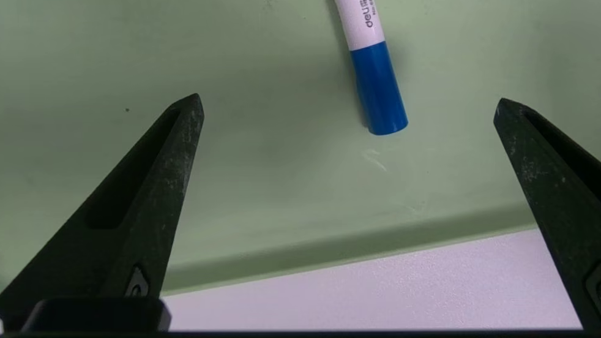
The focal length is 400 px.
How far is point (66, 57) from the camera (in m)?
0.17
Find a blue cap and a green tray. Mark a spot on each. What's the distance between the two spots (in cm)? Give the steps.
Blue cap: at (377, 90), depth ~ 16.6 cm
Green tray: at (110, 20), depth ~ 16.9 cm
Offset across the image ~ 11.8 cm
Depth offset = 16.9 - 16.6 = 0.3 cm
Distance = sqrt(offset across the image**2 + depth offset**2) = sqrt(11.8**2 + 0.3**2) = 11.8 cm
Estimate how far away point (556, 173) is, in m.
0.09
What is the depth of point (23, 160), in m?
0.18
